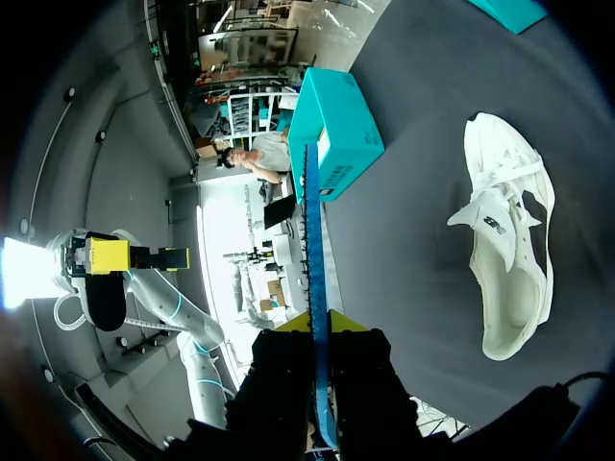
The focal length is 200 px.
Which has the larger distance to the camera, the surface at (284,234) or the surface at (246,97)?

the surface at (246,97)

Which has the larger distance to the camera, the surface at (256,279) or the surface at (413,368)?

the surface at (256,279)

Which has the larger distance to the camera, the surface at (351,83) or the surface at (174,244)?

the surface at (174,244)

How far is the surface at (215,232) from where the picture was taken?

roughly 4.39m

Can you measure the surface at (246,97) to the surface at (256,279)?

roughly 3.69m

